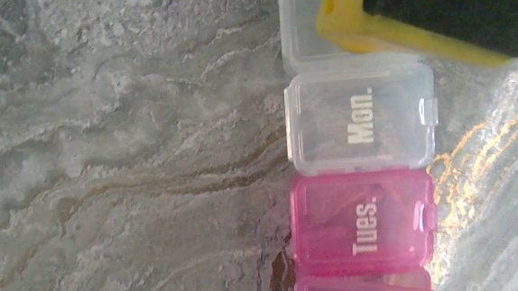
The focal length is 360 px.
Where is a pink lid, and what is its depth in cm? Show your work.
Location: (358, 222)
Endpoints: (291, 228), (435, 218)
Span in the image = sqrt((435 - 291)^2 + (228 - 218)^2) = 144 px
Real span: about 4.1 cm
Distance from the camera = focal length * real span / span in the image = 360 * 4.1 / 144 = 10.2 cm
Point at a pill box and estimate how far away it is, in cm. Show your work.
Location: (366, 119)
Endpoints: (286, 124), (437, 114)
Span in the image = sqrt((437 - 286)^2 + (124 - 114)^2) = 151 px
Real span: about 4.1 cm
Distance from the camera = focal length * real span / span in the image = 360 * 4.1 / 151 = 9.8 cm
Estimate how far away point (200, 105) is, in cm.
12.1
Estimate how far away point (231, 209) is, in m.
0.126
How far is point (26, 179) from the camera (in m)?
0.128
